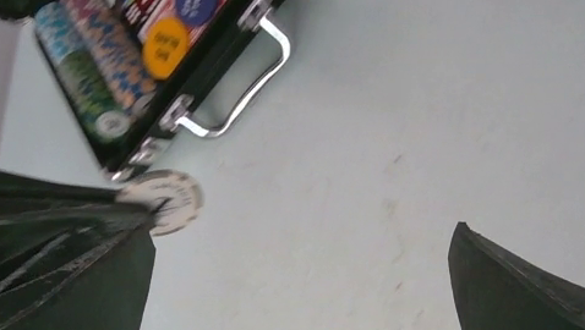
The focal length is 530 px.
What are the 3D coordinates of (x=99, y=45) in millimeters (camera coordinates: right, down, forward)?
(-163, -101, 452)

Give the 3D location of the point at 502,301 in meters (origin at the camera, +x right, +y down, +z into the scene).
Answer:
(0.044, 0.029, 0.109)

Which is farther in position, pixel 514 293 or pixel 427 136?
pixel 427 136

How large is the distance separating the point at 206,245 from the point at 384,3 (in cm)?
23.3

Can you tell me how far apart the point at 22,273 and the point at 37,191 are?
36 mm

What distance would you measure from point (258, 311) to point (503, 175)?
207 mm

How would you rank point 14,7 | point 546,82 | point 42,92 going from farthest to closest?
point 42,92, point 14,7, point 546,82

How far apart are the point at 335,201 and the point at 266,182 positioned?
0.063m

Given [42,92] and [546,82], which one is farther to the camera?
[42,92]

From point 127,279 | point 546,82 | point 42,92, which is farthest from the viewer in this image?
point 42,92

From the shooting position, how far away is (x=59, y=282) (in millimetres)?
101

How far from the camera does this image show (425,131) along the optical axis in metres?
0.333

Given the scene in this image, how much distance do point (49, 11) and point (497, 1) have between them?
402 mm

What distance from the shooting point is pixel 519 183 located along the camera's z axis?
0.299 metres

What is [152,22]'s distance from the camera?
1.467 feet

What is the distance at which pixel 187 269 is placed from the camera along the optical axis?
44.6 cm

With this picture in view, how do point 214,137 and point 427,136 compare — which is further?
point 214,137

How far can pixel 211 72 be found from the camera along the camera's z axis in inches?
16.16

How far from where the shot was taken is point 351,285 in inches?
14.03

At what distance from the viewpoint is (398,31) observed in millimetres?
348

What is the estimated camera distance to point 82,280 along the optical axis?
103mm

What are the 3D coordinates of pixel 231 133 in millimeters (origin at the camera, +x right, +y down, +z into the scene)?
(-48, -25, 426)

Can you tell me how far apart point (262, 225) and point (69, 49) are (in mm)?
247
